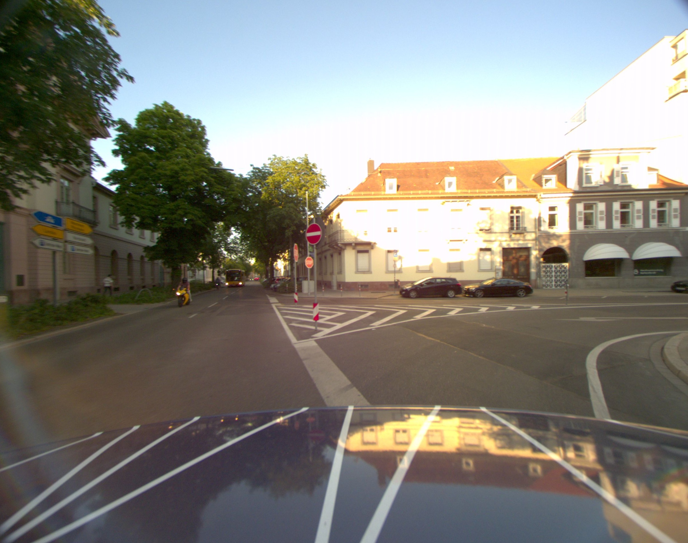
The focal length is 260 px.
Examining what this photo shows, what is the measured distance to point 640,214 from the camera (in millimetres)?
21171

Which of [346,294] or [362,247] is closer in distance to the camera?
[346,294]

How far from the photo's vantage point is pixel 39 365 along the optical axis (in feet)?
17.8

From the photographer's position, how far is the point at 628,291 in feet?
62.2

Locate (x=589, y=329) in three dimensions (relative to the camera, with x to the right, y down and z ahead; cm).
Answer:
(768, 181, 773)

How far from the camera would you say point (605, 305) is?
12.8 meters

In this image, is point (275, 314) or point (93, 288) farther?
point (93, 288)

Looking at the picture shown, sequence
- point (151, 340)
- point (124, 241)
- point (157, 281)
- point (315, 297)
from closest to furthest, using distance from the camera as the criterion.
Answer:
point (151, 340), point (315, 297), point (124, 241), point (157, 281)

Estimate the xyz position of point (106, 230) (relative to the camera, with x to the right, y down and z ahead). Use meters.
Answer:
(-21.11, -3.65, 23.57)

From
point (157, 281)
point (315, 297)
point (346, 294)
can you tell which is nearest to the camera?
point (315, 297)

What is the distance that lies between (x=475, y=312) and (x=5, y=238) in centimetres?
2465

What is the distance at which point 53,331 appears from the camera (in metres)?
8.70

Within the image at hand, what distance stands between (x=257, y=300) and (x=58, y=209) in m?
13.8

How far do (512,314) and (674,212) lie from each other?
2427 cm

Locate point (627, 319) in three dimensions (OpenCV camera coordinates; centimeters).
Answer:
(1068, 180, 929)

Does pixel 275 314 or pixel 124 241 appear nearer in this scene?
pixel 275 314

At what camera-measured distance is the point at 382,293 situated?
21.5 m

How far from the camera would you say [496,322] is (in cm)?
896

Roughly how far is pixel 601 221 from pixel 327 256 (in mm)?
25165

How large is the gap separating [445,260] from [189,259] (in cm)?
2281

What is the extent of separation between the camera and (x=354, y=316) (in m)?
10.3

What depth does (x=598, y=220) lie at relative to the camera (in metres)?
21.5

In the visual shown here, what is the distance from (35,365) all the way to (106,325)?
18.0ft
